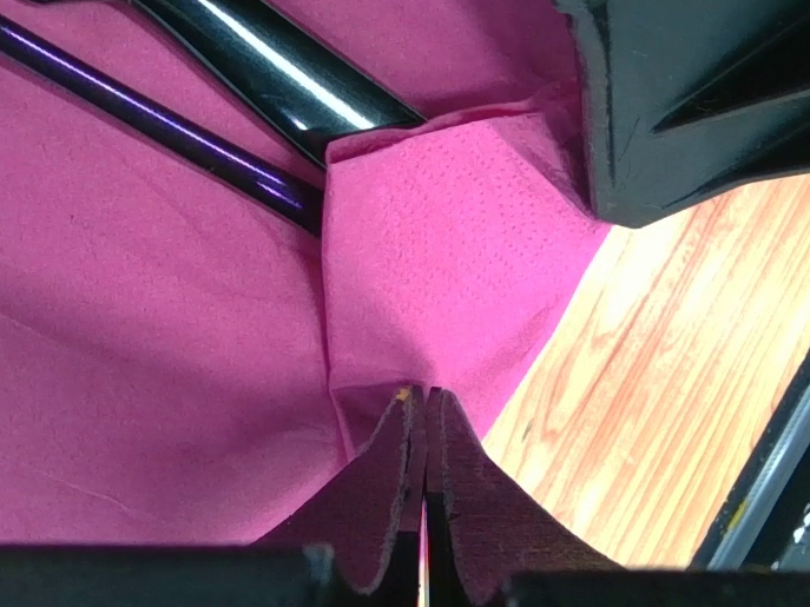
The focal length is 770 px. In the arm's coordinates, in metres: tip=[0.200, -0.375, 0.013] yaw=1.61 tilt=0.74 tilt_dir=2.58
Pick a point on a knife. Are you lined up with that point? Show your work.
Knife: at (197, 14)
Spot straight below the gripper: (414, 399)
Offset right in the image ≈ -0.038 m
Offset up in the image ≈ 0.071 m
Image right, in the arm's axes = (cos(yaw), sin(yaw)) = (cos(1.61), sin(1.61)) = (-0.039, 0.999)
Image up, in the arm's axes = (-sin(yaw), cos(yaw)) = (-0.999, -0.039)
Move = offset right × image right + offset up × image up = -0.038 × (-0.039, 0.999) + 0.071 × (-0.999, -0.039) = (-0.069, -0.041) m
New position = tip + move = (0.200, -0.375) + (-0.069, -0.041) = (0.131, -0.416) m
Length of the move = √((-0.069)² + (-0.041)²) = 0.080 m
Lined up (within 0.02 m)? 0.080 ≥ 0.02, so no
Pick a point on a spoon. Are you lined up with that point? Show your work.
Spoon: at (19, 48)
Spot straight below the gripper: (414, 399)
Offset right in the image ≈ -0.062 m
Offset up in the image ≈ 0.065 m
Image right, in the arm's axes = (cos(yaw), sin(yaw)) = (cos(1.61), sin(1.61)) = (-0.039, 0.999)
Image up, in the arm's axes = (-sin(yaw), cos(yaw)) = (-0.999, -0.039)
Move = offset right × image right + offset up × image up = -0.062 × (-0.039, 0.999) + 0.065 × (-0.999, -0.039) = (-0.063, -0.064) m
New position = tip + move = (0.200, -0.375) + (-0.063, -0.064) = (0.137, -0.439) m
Length of the move = √((-0.063)² + (-0.064)²) = 0.090 m
Lined up (within 0.02 m)? 0.090 ≥ 0.02, so no
